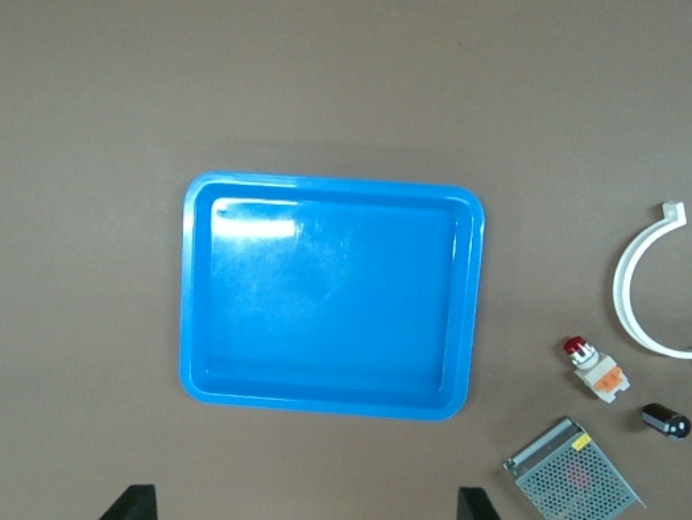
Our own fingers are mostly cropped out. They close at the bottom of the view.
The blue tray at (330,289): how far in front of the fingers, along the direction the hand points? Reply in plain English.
That'd be 44.5 centimetres.

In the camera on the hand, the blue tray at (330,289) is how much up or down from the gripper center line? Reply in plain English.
A correction of 6.2 centimetres up.

